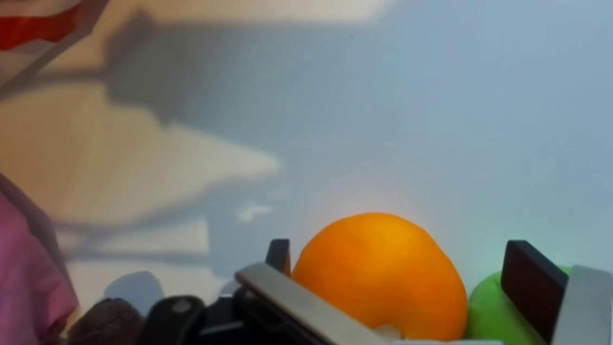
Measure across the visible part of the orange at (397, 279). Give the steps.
True span ≈ 7.8 cm
Endpoints: (320, 231), (466, 322)
Apparent span = √((466 − 320)² + (322 − 231)²) = 172 px
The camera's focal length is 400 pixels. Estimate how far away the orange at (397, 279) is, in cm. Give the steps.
Distance from the camera = focal length × true span ÷ apparent span = 400 × 7.8 ÷ 172 = 18.1 cm
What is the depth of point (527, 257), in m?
0.143
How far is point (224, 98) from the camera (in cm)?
18.4
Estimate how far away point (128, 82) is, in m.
0.181
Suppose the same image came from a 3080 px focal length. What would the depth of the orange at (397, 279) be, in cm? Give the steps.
Distance from the camera = focal length × true span ÷ apparent span = 3080 × 7.8 ÷ 172 = 139.7 cm
